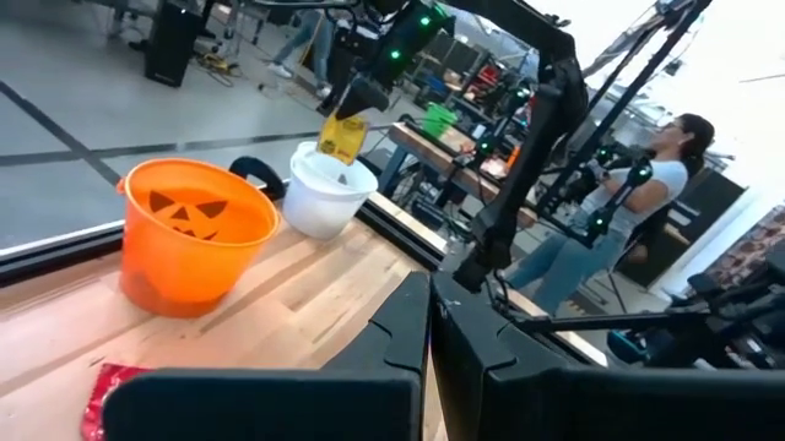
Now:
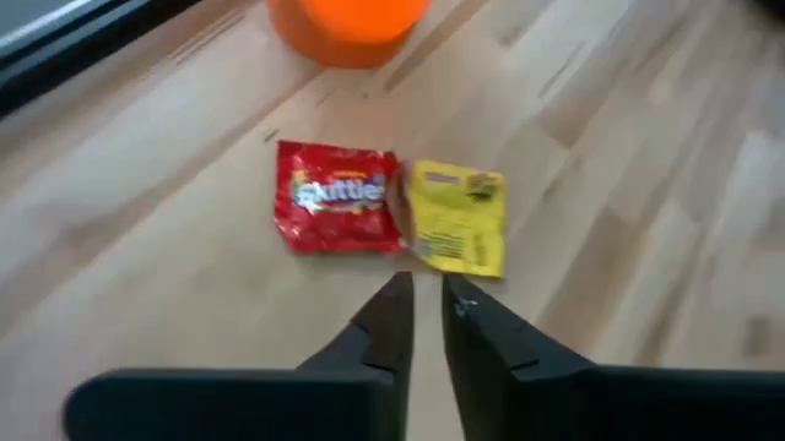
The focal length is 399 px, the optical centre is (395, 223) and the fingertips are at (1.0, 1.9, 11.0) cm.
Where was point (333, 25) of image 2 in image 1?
[167, 288]
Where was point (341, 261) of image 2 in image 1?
out of view
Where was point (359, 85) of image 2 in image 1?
[180, 329]
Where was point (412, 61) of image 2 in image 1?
[223, 316]
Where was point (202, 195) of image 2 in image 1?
[17, 405]
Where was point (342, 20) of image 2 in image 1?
[175, 286]
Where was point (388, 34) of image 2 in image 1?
[206, 297]
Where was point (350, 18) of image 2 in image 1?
[180, 286]
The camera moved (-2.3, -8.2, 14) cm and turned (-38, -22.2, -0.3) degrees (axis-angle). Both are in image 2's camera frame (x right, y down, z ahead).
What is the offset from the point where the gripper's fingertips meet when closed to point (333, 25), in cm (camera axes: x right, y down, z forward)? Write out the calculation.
Match in image 1: (167, 288)
Lens distortion: small, but there's too little parallax to triangulate reliably
Depth ≈ 24.5 cm
Right of the camera = (x - centre x) × depth / focal length = (333 - 395) × 24.5 / 399 = -3.8 cm
Down from the camera = (y - centre y) × depth / focal length = (25 - 223) × 24.5 / 399 = -12.2 cm
Offset = (right, down, depth) - fingertips = (-3.8, -12.2, 24.5) - (1.0, 1.9, 11.0) = (-4.8, -14.1, 13.5) cm
Between the fingers? no
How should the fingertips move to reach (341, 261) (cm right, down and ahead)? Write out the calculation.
Match in image 1: out of view, so can't triangulate
Depth ≈ 24.2 cm
Right of the camera = (x - centre x) × depth / focal length = (341 - 395) × 24.2 / 399 = -3.3 cm
Down from the camera = (y - centre y) × depth / focal length = (261 - 223) × 24.2 / 399 = 2.3 cm
Offset = (right, down, depth) - fingertips = (-3.3, 2.3, 24.2) - (1.0, 1.9, 11.0) = (-4.3, 0.4, 13.2) cm
Between the fingers? no
